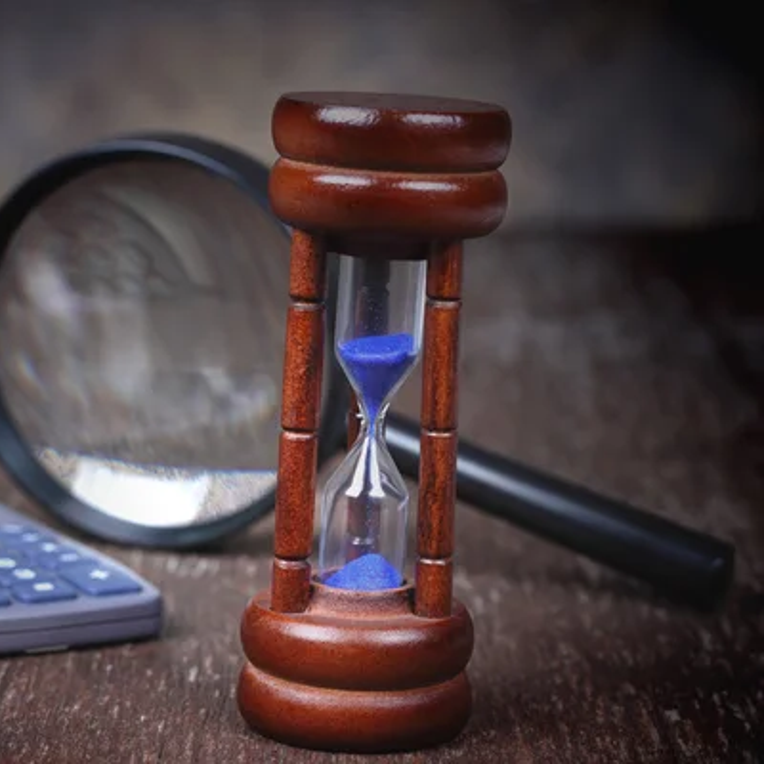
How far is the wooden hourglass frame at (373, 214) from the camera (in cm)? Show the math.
Endpoints: (394, 92), (353, 751)
Physical span ≈ 13.0 cm
Span in the image = sqrt((394 - 353)^2 + (751 - 92)^2) = 660 px
Focal length ≈ 2770 px
Distance = focal length * physical span / span in the image = 2770 * 13.0 / 660 = 54.6 cm
